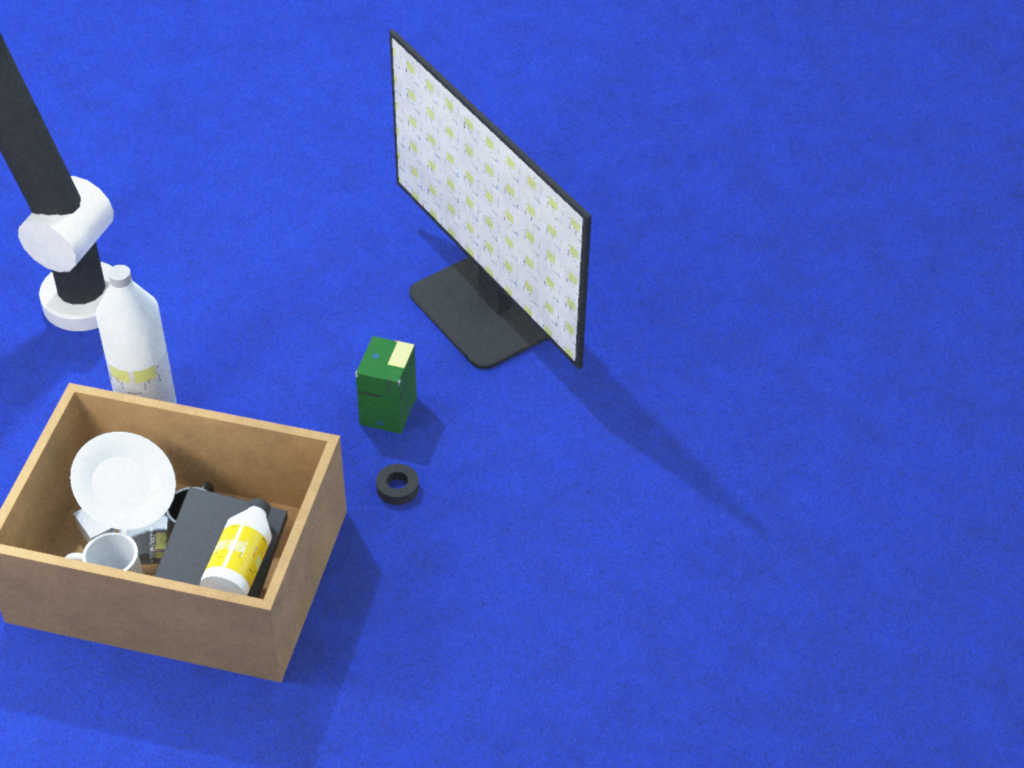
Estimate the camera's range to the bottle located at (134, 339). Approximately 8.4 feet.
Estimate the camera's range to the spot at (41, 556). Approximately 7.8 feet.
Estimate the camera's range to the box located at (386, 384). Approximately 8.8 feet.
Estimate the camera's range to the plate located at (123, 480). Approximately 8.3 feet.
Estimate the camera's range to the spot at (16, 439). Approximately 9.0 feet.
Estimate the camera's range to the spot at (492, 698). Approximately 8.0 feet.
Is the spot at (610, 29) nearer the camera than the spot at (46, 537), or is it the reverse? The spot at (46, 537).
